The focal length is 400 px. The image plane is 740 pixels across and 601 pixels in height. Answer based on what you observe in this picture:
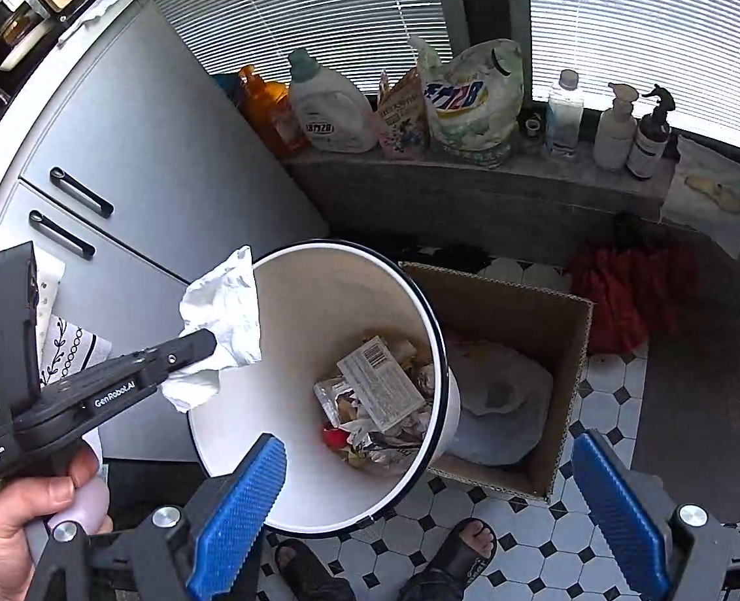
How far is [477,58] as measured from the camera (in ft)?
1.644

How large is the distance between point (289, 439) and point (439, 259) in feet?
2.338

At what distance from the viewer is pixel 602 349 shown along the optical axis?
76.1cm

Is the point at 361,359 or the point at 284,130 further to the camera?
the point at 284,130

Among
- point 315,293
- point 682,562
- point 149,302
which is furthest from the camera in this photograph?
point 149,302

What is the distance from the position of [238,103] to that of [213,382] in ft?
2.129

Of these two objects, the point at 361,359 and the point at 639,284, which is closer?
the point at 361,359

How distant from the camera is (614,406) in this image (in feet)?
2.607

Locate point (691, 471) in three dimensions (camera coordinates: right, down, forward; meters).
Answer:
(0.761, 0.410, 0.668)

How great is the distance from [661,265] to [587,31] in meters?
0.487

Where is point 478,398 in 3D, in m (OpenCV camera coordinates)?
(0.211, 0.193, 0.752)

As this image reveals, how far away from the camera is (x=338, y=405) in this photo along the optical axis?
505 millimetres

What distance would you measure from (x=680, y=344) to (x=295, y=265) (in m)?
0.940

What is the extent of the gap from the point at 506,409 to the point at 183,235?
67.7cm

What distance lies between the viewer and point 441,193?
810 millimetres

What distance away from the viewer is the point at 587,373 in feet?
2.767

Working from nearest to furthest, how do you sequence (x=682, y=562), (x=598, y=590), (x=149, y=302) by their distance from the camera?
(x=682, y=562)
(x=149, y=302)
(x=598, y=590)

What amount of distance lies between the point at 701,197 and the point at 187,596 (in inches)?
32.07

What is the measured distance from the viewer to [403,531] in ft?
2.817

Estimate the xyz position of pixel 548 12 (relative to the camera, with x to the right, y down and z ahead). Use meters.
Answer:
(0.247, -0.444, 0.446)

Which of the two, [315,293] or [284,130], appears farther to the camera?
[284,130]

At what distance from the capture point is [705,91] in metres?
0.423

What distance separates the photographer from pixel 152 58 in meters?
0.472
